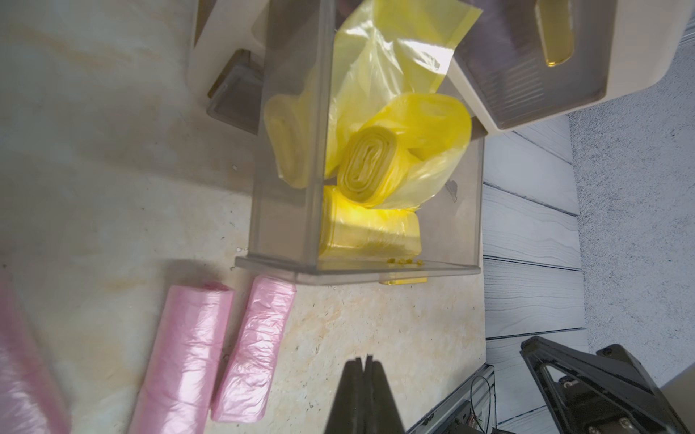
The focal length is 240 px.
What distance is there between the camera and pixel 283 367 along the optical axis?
0.736 ft

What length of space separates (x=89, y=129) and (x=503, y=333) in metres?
0.85

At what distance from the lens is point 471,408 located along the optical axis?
50.0 centimetres

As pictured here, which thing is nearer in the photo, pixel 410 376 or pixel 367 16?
pixel 367 16

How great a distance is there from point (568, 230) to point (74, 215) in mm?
839

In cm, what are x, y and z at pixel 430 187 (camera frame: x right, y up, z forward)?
(4.3, 2.2, 13.9)

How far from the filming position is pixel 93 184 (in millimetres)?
142

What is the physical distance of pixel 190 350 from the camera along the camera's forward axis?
0.15m

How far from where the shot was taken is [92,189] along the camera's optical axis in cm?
14.2

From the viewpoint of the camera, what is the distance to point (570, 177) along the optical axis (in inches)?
24.31

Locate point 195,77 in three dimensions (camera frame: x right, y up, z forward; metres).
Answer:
(-0.112, 0.100, 0.170)

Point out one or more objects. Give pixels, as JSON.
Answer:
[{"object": "open drawer", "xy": [357, 269]}]

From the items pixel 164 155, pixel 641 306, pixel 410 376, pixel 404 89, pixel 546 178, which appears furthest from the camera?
pixel 546 178

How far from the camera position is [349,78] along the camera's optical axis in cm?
12.1

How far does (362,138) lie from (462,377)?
57.6 centimetres

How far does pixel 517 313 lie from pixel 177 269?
777mm

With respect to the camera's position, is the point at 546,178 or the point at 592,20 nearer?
the point at 592,20

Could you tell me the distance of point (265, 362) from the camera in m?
0.18
